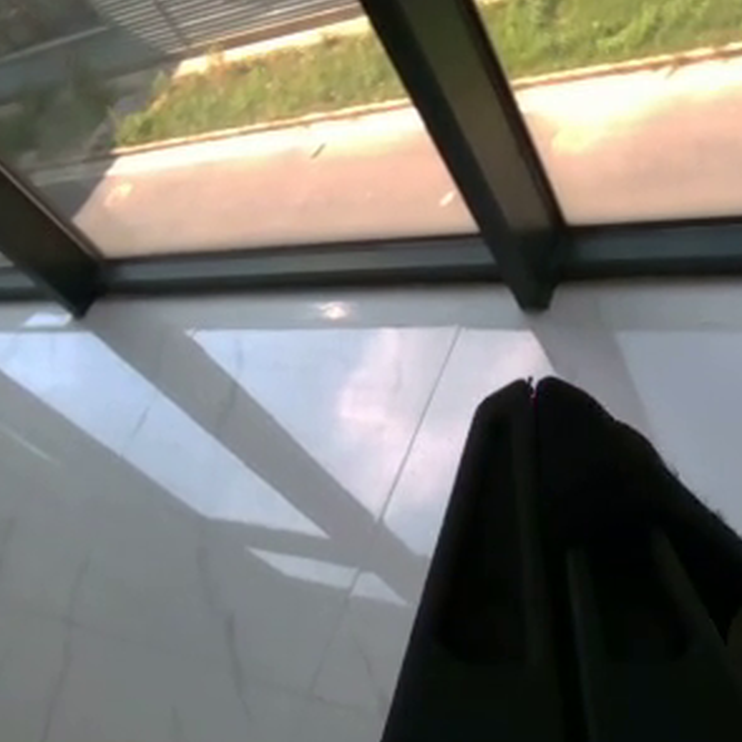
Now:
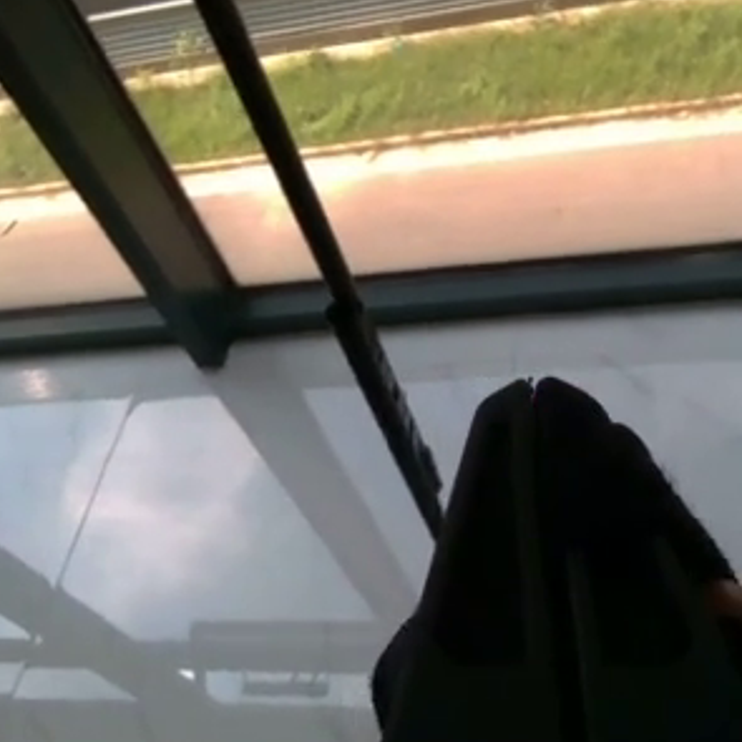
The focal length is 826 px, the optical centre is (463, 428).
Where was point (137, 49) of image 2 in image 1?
out of view
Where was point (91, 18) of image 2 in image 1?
out of view
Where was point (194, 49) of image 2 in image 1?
out of view
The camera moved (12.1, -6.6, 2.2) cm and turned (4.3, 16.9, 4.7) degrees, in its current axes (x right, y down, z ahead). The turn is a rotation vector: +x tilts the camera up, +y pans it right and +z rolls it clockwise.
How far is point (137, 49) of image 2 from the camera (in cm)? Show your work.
Same point in image 1: out of view, so can't triangulate
Estimated depth ≈ 107.8 cm
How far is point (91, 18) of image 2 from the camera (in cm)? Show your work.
Same point in image 1: out of view, so can't triangulate
Estimated depth ≈ 102.7 cm
